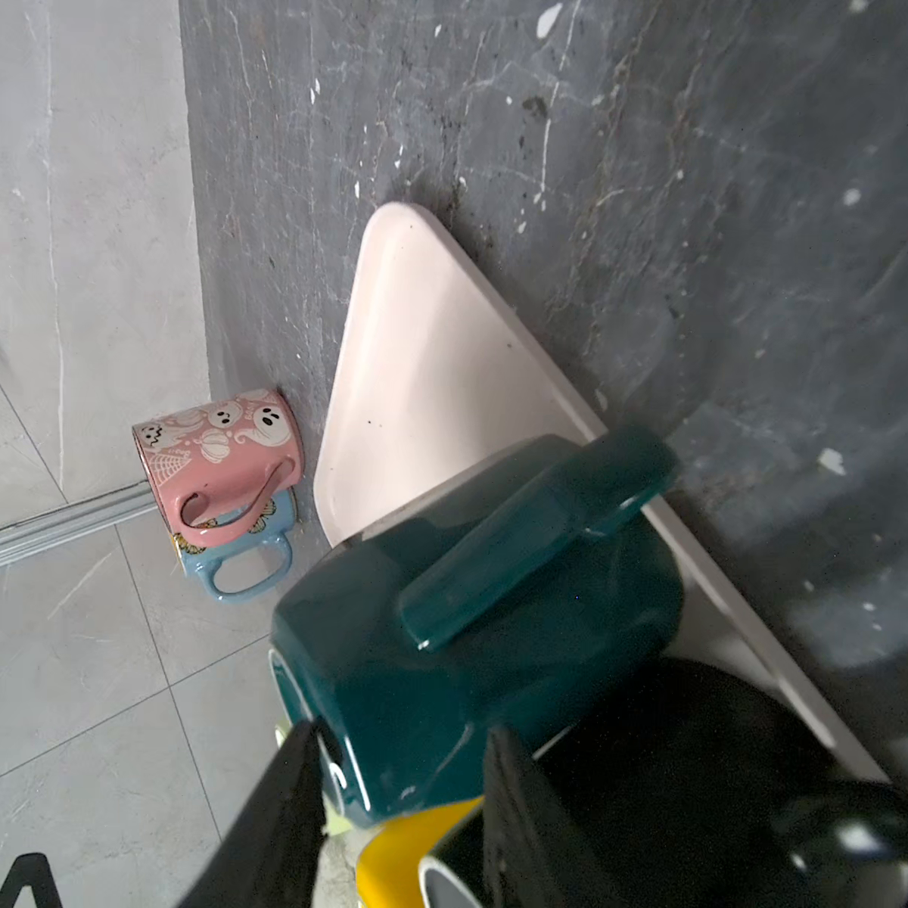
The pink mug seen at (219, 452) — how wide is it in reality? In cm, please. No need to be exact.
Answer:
about 11 centimeters
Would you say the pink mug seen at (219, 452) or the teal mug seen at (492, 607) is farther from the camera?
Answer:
the pink mug
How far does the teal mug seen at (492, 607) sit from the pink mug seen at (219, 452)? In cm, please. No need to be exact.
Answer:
about 32 centimeters
